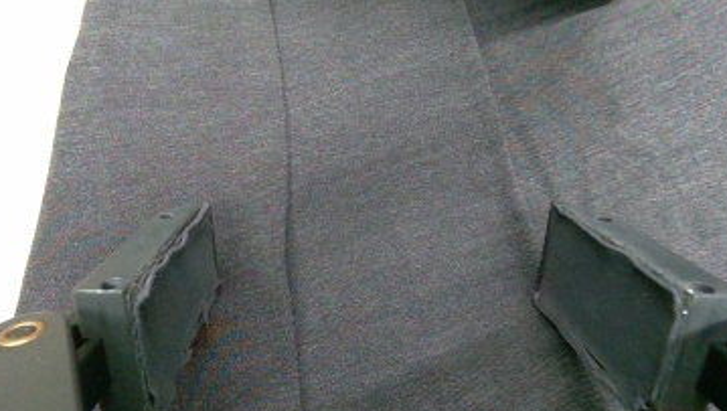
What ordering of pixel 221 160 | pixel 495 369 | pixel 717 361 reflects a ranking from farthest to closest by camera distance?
pixel 221 160
pixel 495 369
pixel 717 361

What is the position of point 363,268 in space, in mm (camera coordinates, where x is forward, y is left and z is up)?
(116, 0, -17)

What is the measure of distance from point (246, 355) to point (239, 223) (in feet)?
0.122

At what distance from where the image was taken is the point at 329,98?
5.84 inches

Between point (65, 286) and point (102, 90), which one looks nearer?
point (65, 286)

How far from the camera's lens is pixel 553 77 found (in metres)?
0.154

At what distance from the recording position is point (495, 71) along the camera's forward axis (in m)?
0.160

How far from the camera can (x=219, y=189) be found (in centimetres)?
12.6

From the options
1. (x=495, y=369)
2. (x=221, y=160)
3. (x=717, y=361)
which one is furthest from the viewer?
(x=221, y=160)

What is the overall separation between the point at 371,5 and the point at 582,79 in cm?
8.2

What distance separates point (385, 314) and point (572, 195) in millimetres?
65

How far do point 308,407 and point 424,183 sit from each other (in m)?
0.071

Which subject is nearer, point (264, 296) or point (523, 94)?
point (264, 296)

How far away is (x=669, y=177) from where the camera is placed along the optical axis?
128 mm

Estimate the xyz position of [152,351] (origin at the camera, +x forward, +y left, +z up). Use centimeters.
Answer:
(6.9, 3.4, -2.4)

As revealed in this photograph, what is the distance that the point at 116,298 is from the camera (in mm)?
64

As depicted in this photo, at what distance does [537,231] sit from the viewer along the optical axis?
0.121m

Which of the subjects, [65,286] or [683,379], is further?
[65,286]

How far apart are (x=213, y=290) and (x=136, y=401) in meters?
0.032

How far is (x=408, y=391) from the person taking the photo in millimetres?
97

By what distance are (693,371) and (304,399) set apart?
0.232 ft

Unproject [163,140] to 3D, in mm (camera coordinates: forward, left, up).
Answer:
(133, 62, 20)

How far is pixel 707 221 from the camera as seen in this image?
12.0cm
